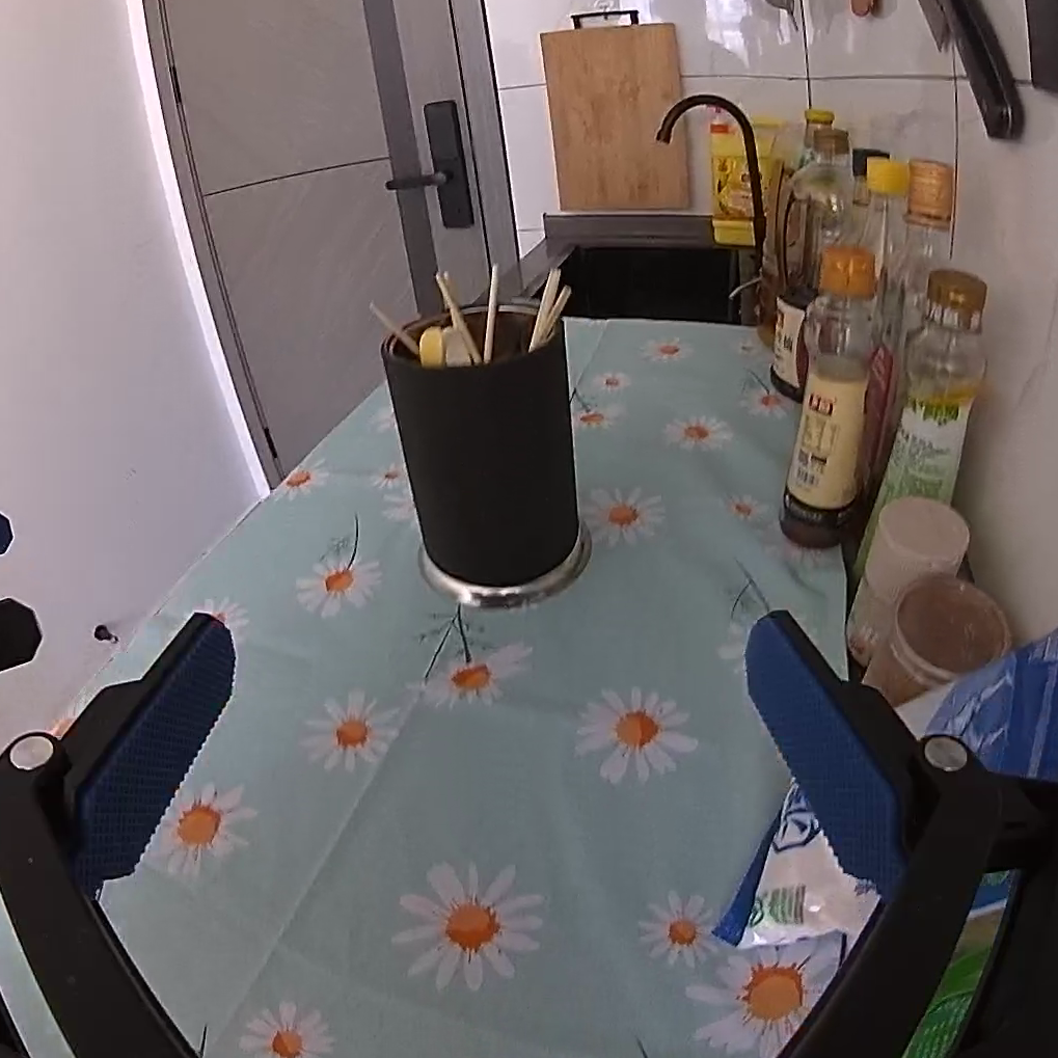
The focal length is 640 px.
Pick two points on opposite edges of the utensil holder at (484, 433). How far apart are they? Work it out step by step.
Real size ~ 9.9 cm
Opposite edges: (409, 475), (572, 444)
Apparent size = sqrt((572 - 409)**2 + (475 - 444)**2) = 166 px
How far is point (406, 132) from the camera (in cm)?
126.1
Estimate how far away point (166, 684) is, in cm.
8.5
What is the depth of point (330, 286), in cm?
154.0
